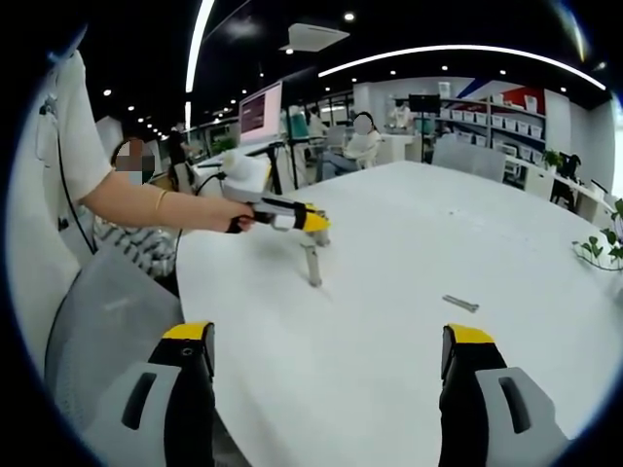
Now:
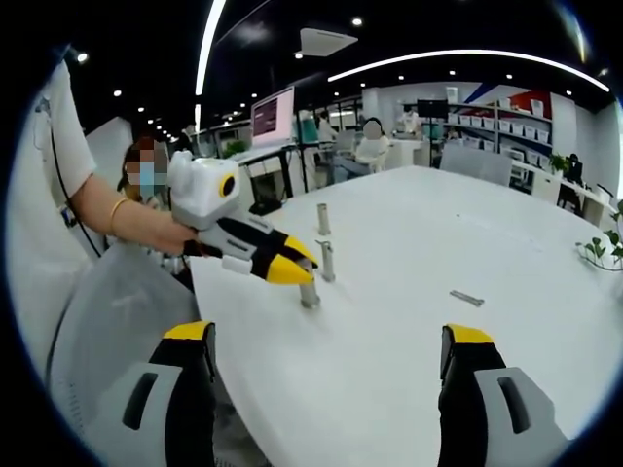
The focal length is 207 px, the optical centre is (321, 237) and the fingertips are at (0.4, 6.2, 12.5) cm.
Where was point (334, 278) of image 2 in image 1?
[320, 283]
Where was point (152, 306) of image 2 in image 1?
[141, 310]
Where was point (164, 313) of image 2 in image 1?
[153, 318]
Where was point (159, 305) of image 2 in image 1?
[147, 309]
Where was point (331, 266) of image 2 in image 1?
[317, 270]
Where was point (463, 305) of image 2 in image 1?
[456, 309]
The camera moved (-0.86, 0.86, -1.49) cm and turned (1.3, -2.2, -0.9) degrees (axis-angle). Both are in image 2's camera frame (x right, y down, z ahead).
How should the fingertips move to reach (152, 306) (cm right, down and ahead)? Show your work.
Same point in image 1: (141, 310)
Lens distortion: too large to triangulate
Depth by eye ≈ 20.3 cm
Right of the camera ≈ -23.6 cm
Down from the camera ≈ 9.7 cm
Offset = (right, down, depth) - fingertips = (-23.6, 9.7, 20.3) - (0.4, 6.2, 12.5) = (-24.0, 3.5, 7.8) cm
Between the fingers? no
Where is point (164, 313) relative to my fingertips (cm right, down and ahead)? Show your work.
Same point in image 1: (153, 318)
Lens distortion: too large to triangulate
Depth by eye ≈ 21.8 cm
Right of the camera ≈ -22.5 cm
Down from the camera ≈ 11.0 cm
Offset = (right, down, depth) - fingertips = (-22.5, 11.0, 21.8) - (0.4, 6.2, 12.5) = (-22.9, 4.8, 9.3) cm
Between the fingers? no
